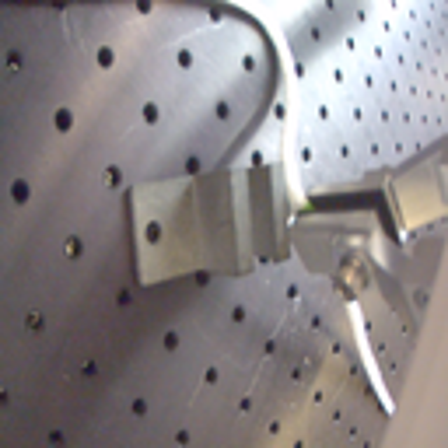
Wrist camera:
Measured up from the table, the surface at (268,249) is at 2.2 cm.
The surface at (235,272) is 2.7 cm above the table.
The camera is 13.1 cm above the table.
